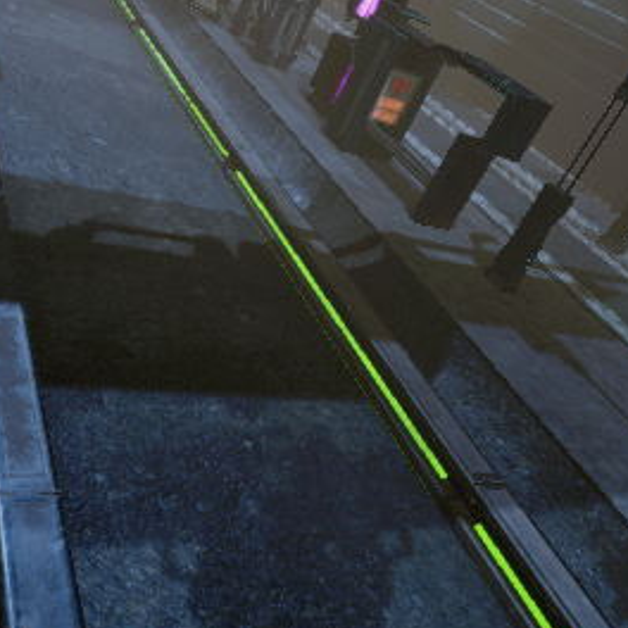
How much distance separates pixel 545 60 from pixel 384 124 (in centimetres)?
1466

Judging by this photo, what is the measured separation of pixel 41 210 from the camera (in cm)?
1331

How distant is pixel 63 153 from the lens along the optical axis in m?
15.4

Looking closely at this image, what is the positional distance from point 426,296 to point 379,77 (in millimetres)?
6815

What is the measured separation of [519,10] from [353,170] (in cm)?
1822

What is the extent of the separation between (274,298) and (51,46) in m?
11.3

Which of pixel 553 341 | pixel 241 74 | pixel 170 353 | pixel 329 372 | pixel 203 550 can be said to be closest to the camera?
pixel 203 550

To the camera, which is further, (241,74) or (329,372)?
(241,74)

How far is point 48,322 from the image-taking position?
11073mm

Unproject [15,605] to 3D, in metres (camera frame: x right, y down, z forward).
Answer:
(-2.63, 2.47, 6.91)

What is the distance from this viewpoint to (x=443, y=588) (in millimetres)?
10741

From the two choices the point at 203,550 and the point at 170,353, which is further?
the point at 170,353

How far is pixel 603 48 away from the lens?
29.3m

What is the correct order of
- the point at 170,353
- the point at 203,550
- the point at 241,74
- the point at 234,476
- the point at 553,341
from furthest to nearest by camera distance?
1. the point at 241,74
2. the point at 553,341
3. the point at 170,353
4. the point at 234,476
5. the point at 203,550

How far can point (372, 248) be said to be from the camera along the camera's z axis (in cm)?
1659

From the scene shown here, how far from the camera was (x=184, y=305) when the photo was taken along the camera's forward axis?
42.8 feet

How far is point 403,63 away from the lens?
19202 millimetres

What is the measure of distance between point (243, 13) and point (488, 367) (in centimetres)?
1686

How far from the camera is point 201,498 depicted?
390 inches

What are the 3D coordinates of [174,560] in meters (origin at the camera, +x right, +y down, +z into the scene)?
(-1.61, 2.67, 9.02)

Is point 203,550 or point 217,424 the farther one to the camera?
point 217,424

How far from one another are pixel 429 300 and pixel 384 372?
240 centimetres

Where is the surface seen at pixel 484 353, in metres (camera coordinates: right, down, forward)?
(2.95, 0.56, 14.21)
